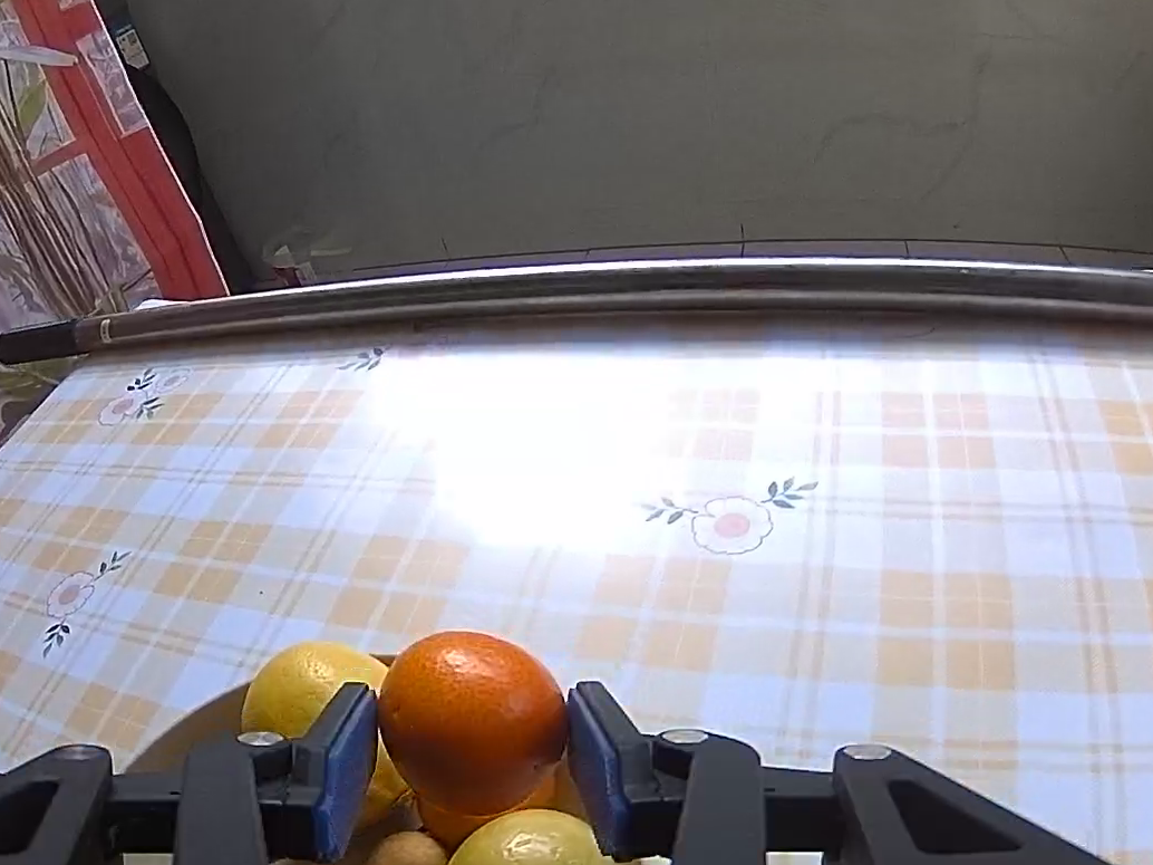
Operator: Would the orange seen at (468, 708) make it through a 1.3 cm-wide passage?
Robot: nope
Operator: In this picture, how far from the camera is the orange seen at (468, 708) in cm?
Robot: 13.0 cm
